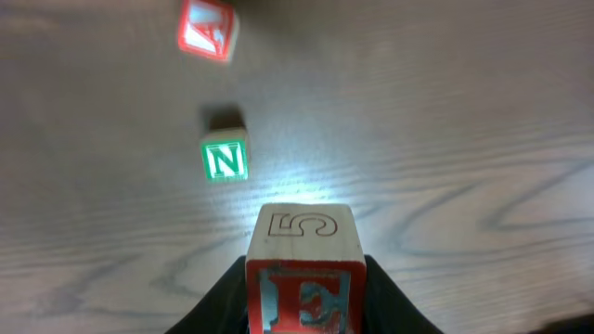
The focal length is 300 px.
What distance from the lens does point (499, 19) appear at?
0.221 meters

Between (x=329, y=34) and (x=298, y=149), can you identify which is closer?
(x=329, y=34)

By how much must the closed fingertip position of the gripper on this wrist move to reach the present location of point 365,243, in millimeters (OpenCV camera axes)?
(61, 36, 179)

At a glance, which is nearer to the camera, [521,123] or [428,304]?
[521,123]

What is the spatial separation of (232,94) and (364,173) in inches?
4.82

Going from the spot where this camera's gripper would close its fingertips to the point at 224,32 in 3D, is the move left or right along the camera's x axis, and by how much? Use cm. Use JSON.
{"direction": "left", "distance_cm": 4.4}

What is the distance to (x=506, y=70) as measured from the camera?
234mm

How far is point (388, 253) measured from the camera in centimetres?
28.1

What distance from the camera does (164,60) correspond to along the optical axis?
0.688 feet

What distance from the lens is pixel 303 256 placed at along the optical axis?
72 mm

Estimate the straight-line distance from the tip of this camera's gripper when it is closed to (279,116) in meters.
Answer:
0.153

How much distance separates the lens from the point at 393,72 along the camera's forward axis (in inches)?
8.92

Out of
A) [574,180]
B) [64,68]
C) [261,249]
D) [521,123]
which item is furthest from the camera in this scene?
[574,180]

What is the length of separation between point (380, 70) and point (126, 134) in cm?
19.5

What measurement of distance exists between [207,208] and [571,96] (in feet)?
1.031

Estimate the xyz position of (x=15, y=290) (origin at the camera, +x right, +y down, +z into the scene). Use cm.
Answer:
(-24.5, 10.6, 25.8)

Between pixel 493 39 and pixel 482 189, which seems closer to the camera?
pixel 493 39

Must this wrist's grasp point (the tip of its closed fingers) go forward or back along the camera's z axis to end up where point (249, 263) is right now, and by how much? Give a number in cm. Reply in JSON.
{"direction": "back", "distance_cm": 2.4}

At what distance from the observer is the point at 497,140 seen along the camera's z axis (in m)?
0.253

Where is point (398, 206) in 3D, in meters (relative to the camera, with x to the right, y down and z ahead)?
(0.087, 0.034, 0.265)

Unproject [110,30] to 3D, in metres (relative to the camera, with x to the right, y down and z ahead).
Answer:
(-0.127, -0.092, 0.200)

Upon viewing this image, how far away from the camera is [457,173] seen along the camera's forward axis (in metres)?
0.260

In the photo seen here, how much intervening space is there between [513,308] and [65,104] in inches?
17.93

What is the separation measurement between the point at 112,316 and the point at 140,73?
223mm

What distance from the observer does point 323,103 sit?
9.03 inches

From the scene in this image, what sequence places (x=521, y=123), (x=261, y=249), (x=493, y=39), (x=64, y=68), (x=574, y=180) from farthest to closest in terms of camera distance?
(x=574, y=180) > (x=521, y=123) > (x=493, y=39) > (x=64, y=68) > (x=261, y=249)

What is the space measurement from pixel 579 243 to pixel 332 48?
1.029 feet
